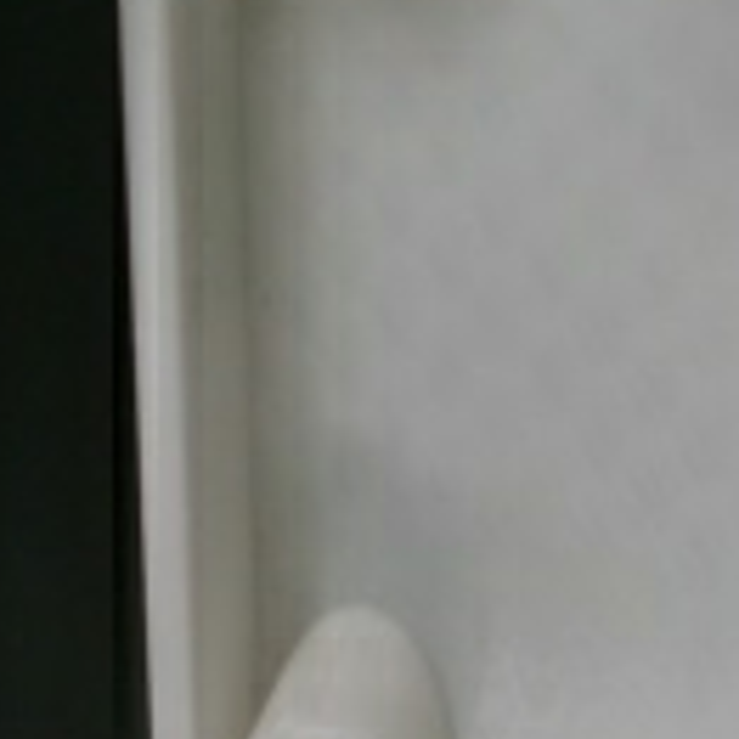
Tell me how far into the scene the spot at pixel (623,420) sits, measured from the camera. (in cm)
14.1 centimeters

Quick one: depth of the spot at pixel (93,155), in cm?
16.0 centimeters

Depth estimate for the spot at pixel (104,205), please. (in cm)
16.0 centimeters

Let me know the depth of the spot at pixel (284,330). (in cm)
15.3 centimeters

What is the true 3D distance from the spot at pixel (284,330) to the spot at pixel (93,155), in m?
0.037 meters

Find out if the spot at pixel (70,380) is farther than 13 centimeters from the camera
yes

